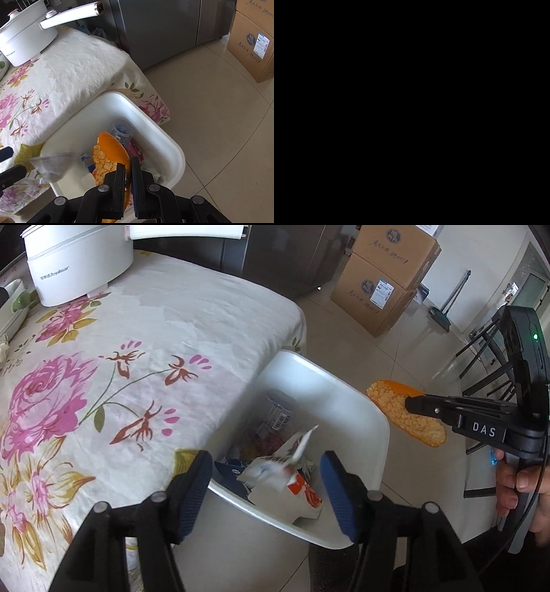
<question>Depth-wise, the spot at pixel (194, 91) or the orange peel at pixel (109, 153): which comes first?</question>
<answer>The orange peel at pixel (109, 153), I think.</answer>
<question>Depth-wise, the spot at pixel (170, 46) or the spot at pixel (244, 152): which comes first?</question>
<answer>The spot at pixel (244, 152), I think.</answer>
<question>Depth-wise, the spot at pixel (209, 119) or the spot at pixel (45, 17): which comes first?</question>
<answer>The spot at pixel (45, 17), I think.</answer>
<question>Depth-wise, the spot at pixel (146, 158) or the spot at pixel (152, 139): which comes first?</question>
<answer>The spot at pixel (152, 139), I think.</answer>
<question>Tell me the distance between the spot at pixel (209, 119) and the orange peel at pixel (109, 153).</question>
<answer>Roughly 50.7 centimeters.</answer>
